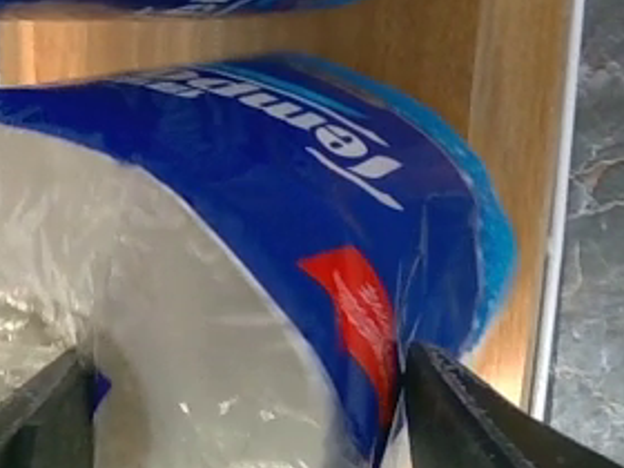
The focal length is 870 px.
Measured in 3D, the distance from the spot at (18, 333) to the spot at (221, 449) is 39 mm.
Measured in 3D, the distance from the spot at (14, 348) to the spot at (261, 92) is 63 mm.
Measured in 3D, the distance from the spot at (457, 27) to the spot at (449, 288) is 88 mm.
